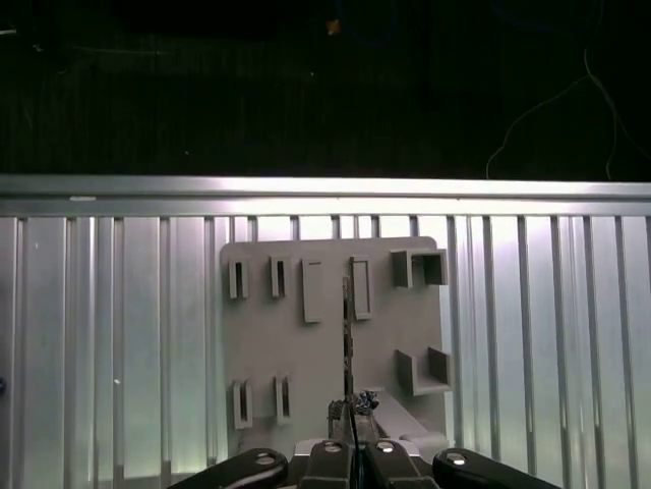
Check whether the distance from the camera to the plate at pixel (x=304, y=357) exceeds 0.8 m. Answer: Nope.
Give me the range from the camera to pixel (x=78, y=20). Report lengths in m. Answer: 1.104 m.
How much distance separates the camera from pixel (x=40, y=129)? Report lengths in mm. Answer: 1065 mm.
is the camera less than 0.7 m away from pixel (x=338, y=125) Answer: Nope.
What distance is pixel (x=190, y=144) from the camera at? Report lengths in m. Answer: 1.118 m.
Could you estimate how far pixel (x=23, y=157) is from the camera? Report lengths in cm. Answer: 105.3 cm.
